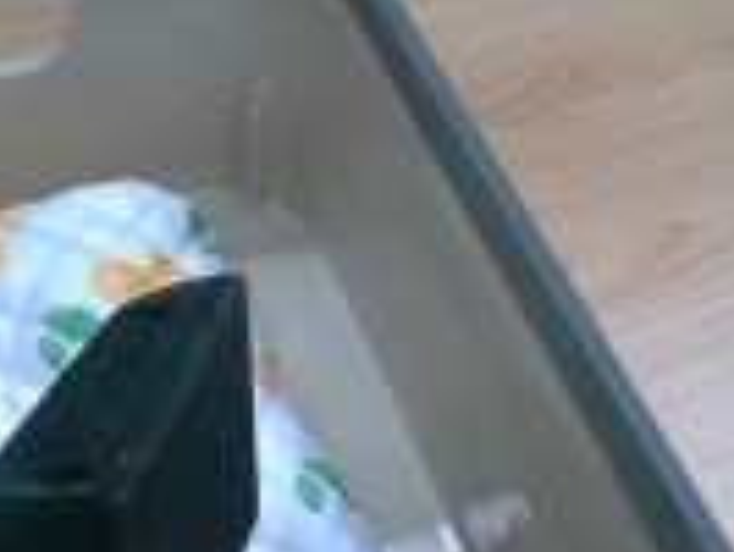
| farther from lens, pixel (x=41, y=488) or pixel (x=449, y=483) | Pixel (x=449, y=483). |
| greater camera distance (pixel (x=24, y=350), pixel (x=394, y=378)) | Pixel (x=394, y=378). |
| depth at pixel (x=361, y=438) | 10.6 in. |
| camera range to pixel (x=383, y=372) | 10.9 in. |
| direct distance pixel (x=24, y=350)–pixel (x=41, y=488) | 6.8 in. |
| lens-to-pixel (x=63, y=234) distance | 9.7 in. |
